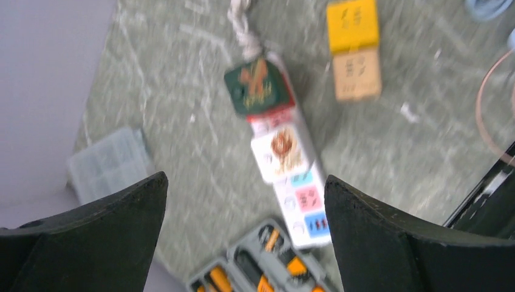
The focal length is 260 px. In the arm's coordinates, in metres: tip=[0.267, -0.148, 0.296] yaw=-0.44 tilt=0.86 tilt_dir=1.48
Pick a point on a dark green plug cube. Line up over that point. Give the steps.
Dark green plug cube: at (254, 81)
Where the gripper would land: (300, 152)
Offset right in the image ~ -0.051 m
Offset up in the image ~ 0.076 m
Image right, in the arm's axes = (cos(yaw), sin(yaw)) = (cos(-0.44), sin(-0.44)) = (0.905, -0.426)
Image up, in the arm's axes = (-sin(yaw), cos(yaw)) = (0.426, 0.905)
Move = offset right * image right + offset up * image up = -0.051 * (0.905, -0.426) + 0.076 * (0.426, 0.905) = (-0.014, 0.091) m
Target = tip + move = (0.267, -0.148) + (-0.014, 0.091) = (0.253, -0.057) m
Length of the move = sqrt((-0.014)**2 + 0.091**2) = 0.092 m
Lined up before the move (within 0.02 m)? 0.092 >= 0.02, so no
